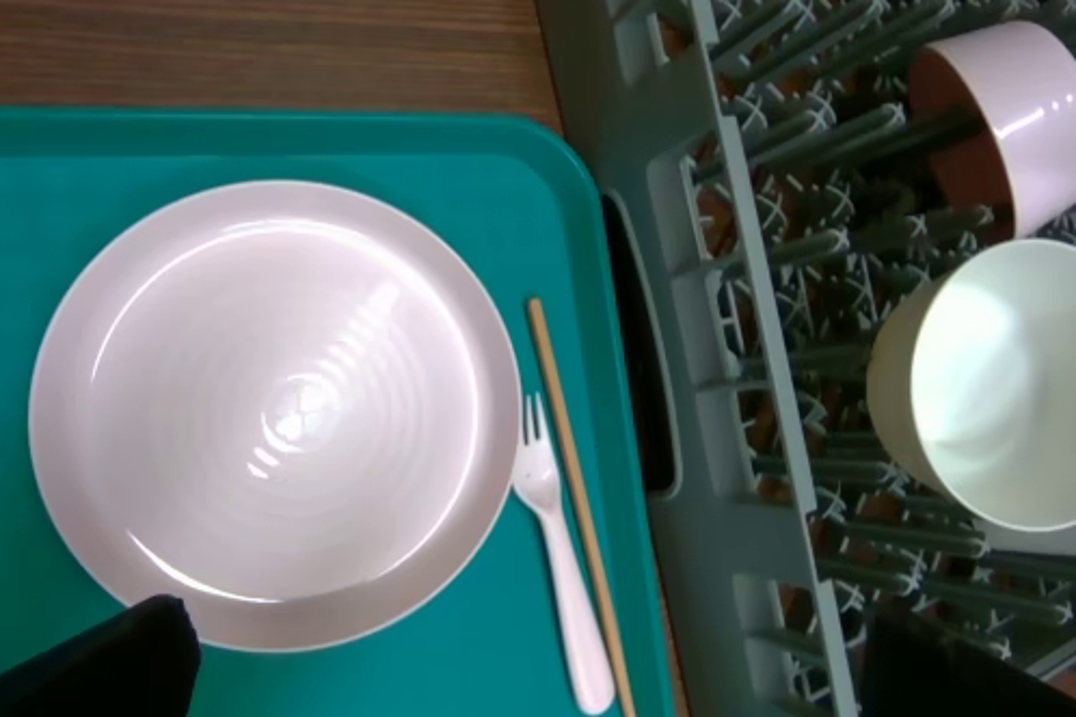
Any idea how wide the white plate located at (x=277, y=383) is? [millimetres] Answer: 183
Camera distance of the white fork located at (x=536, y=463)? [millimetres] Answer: 331
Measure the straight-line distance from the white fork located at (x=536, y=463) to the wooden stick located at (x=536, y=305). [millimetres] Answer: 75
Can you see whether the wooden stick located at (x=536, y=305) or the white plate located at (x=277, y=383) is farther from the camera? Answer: wooden stick
